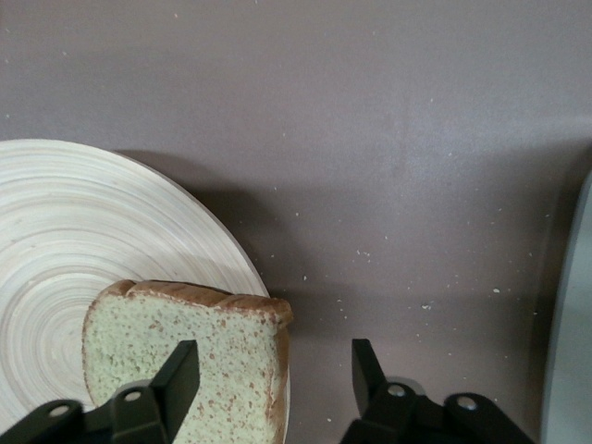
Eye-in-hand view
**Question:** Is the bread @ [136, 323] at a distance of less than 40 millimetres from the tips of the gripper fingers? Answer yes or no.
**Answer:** no

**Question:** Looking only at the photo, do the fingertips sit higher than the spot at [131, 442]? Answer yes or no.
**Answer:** yes

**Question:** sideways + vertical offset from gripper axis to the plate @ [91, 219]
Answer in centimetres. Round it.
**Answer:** left: 12 centimetres; up: 5 centimetres

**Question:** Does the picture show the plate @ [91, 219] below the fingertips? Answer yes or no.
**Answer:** no

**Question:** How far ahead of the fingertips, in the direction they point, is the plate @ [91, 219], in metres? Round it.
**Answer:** 0.07 metres

